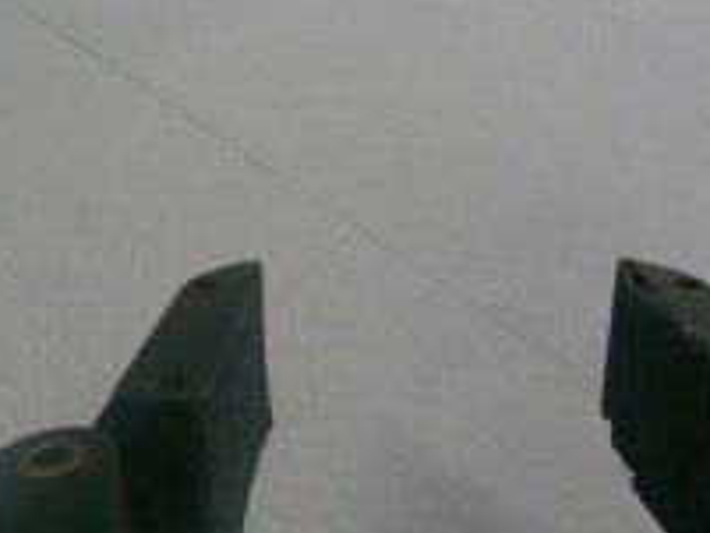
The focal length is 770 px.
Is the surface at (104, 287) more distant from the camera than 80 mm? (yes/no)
Yes
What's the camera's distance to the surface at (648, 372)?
88 mm
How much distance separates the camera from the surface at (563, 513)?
140 mm
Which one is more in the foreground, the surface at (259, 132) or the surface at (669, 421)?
The surface at (669, 421)
